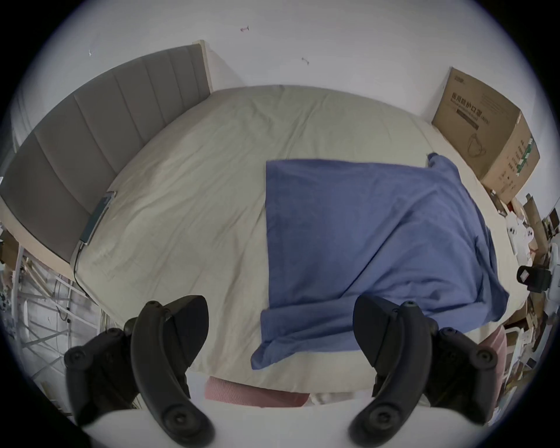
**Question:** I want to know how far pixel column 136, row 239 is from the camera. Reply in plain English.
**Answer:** Approximately 229 mm.

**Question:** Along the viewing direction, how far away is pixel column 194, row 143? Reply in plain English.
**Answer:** I'd estimate 383 mm.

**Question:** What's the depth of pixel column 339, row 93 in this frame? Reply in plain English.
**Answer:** About 673 mm.

